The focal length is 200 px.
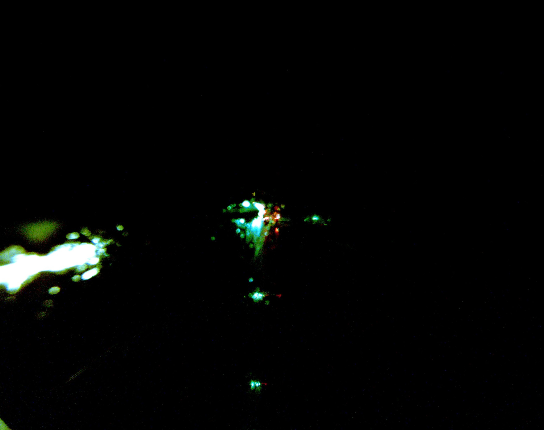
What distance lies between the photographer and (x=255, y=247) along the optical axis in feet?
31.7

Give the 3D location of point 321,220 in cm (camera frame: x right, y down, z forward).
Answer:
(585, 79, 2582)

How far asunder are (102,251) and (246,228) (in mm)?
49608

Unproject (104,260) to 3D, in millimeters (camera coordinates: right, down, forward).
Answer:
(-2728, 728, 3235)

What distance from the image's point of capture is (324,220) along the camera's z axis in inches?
1021

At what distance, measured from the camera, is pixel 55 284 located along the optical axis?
297 centimetres

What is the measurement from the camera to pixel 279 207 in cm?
5335

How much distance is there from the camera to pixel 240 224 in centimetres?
5271

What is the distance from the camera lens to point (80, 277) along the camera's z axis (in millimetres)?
2976

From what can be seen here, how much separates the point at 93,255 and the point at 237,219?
49.7 m

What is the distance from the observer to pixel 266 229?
24.4 metres

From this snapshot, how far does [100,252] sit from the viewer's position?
11.1 ft

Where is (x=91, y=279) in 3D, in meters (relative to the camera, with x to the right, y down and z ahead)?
(-2.73, 0.95, 3.02)

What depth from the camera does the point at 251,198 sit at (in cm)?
5309
